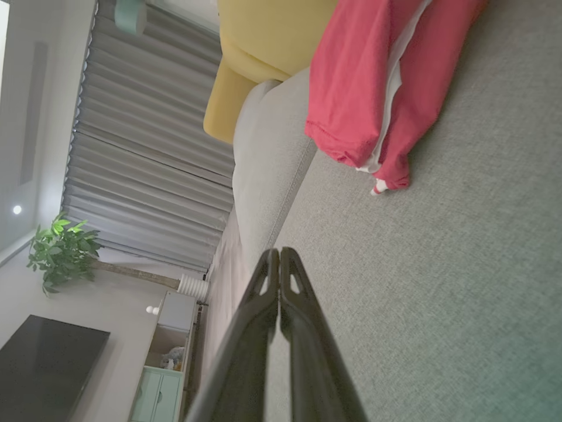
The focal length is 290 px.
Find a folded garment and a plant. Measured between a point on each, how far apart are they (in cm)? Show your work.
Folded garment: at (370, 88), depth: about 18.6 cm
Plant: at (62, 252), depth: about 296.8 cm
Gap across the image: about 231.3 cm
Depth gap = 296.8 - 18.6 = 278.2 cm
Distance = sqrt(gap across the image^2 + depth gap^2) = sqrt(231.3^2 + 278.2^2) = 361.8 cm
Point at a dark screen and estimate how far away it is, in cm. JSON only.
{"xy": [30, 370], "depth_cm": 212.9}
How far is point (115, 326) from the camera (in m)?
2.876
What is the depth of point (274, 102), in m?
0.949
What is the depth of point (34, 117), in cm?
298.6
